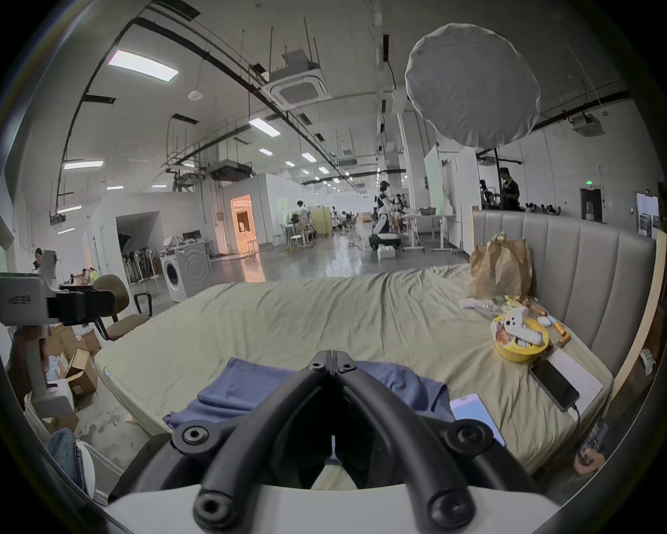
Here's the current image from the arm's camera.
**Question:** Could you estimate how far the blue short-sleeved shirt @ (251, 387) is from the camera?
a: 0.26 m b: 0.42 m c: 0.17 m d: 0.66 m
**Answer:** b

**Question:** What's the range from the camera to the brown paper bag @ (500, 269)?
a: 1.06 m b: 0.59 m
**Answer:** b

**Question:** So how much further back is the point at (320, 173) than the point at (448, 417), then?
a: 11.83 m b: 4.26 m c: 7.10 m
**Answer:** c

